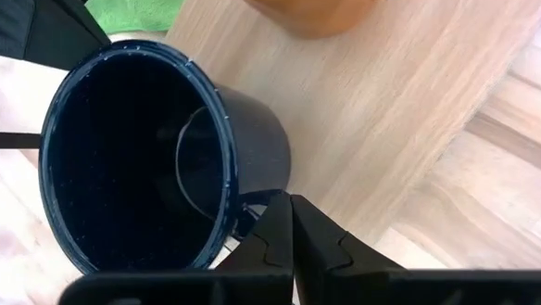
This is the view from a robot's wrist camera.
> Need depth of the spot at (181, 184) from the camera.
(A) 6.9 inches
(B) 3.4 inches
A
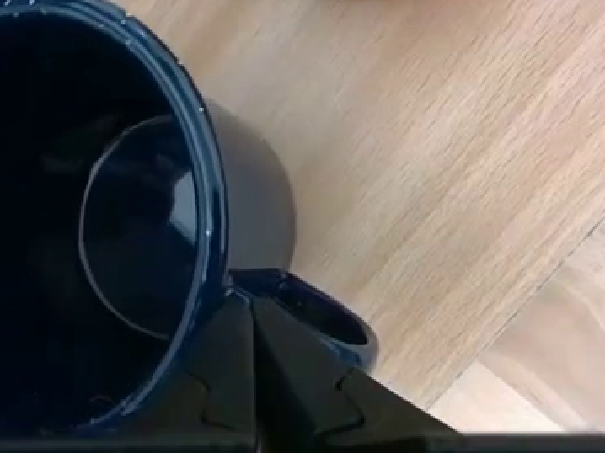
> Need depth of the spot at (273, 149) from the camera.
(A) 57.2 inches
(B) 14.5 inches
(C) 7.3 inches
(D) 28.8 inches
C
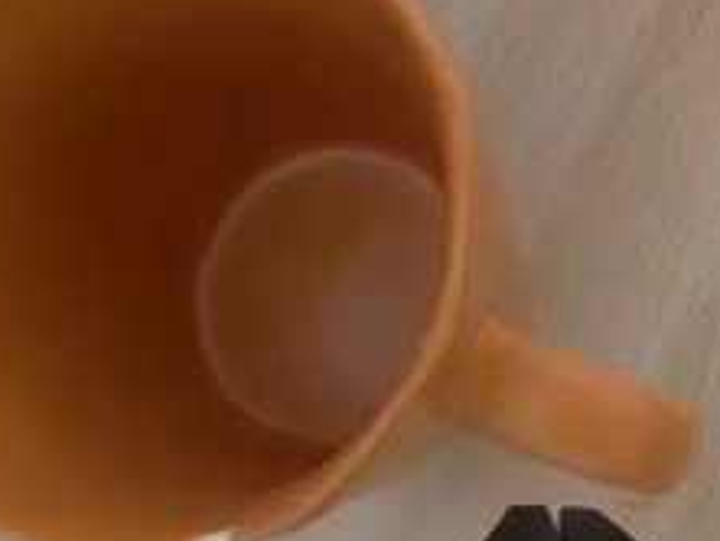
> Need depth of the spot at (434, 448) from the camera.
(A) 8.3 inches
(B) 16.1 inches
A
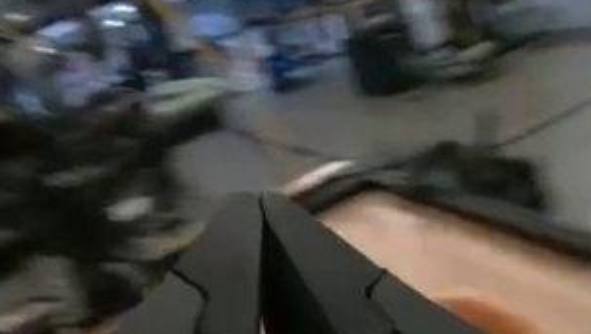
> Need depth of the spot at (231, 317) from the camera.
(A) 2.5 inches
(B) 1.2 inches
A
